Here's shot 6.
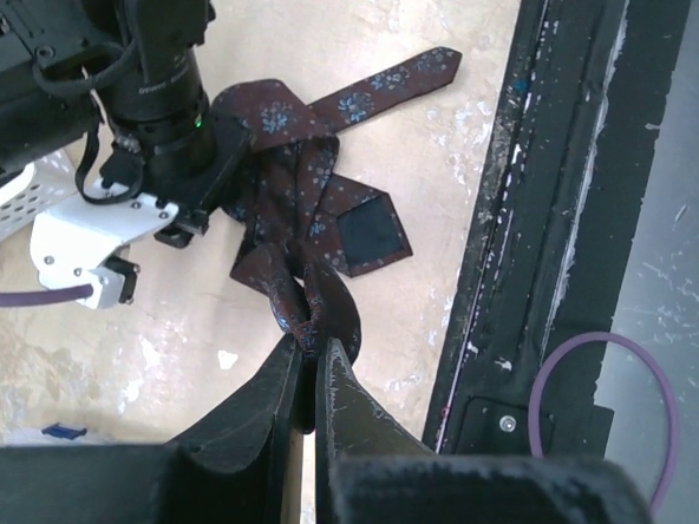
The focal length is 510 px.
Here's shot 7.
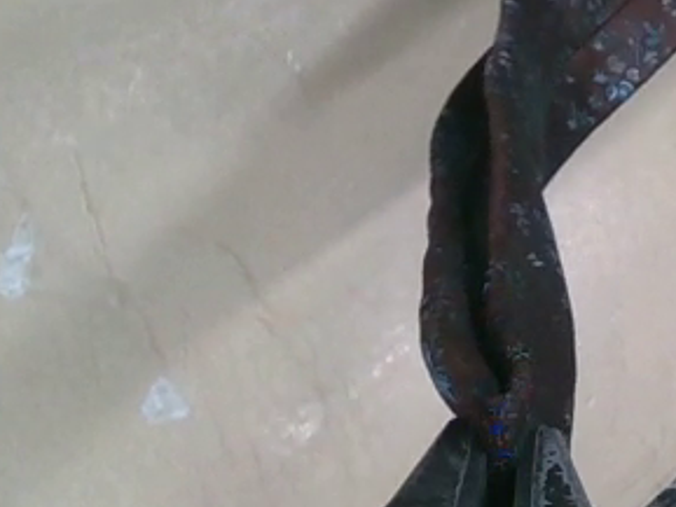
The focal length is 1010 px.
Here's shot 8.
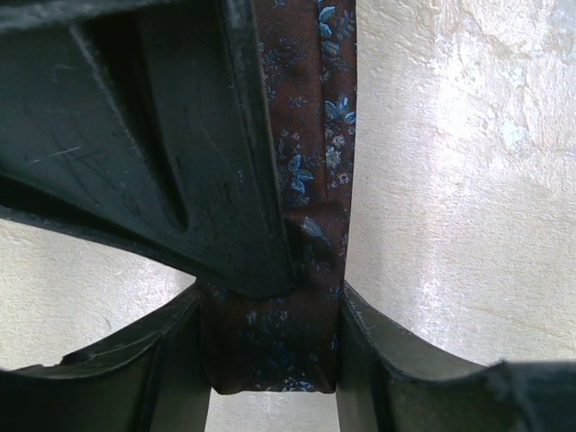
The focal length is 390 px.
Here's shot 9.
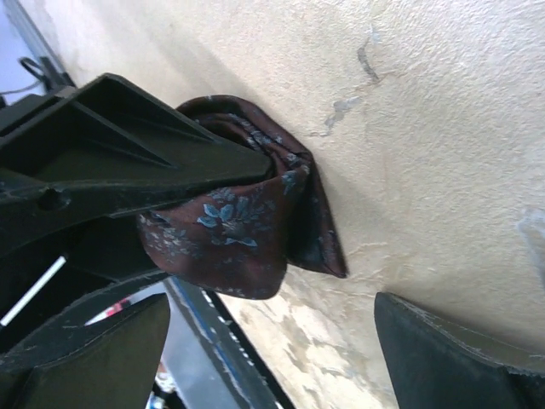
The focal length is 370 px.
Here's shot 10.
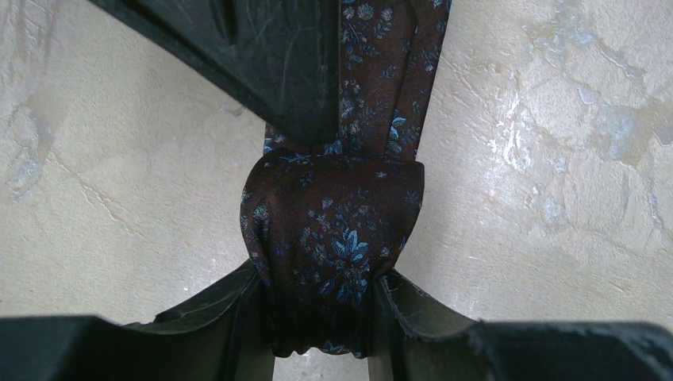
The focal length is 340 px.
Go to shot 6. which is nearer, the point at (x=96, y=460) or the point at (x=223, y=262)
the point at (x=96, y=460)
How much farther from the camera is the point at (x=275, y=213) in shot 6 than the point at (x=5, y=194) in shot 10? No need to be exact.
27cm
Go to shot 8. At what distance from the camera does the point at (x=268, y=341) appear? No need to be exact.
around 12cm
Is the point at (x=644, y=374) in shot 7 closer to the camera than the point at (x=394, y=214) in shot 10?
no
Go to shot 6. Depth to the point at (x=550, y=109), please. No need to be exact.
around 43cm
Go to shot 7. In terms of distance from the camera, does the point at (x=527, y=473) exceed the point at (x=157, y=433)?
no
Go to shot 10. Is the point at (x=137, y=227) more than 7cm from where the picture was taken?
yes
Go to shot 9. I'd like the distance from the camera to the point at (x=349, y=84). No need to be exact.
around 12cm
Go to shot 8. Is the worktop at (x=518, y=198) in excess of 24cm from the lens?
no
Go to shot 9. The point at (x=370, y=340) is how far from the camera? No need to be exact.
around 17cm
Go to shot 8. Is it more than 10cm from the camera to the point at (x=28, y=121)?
no
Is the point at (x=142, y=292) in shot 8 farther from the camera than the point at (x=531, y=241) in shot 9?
yes
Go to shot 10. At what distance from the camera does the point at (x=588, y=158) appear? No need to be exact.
around 15cm
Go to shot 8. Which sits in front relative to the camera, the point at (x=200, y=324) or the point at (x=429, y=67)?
the point at (x=200, y=324)
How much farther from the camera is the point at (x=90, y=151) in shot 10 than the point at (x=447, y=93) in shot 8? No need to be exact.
2cm
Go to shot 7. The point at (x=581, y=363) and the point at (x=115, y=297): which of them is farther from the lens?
the point at (x=581, y=363)
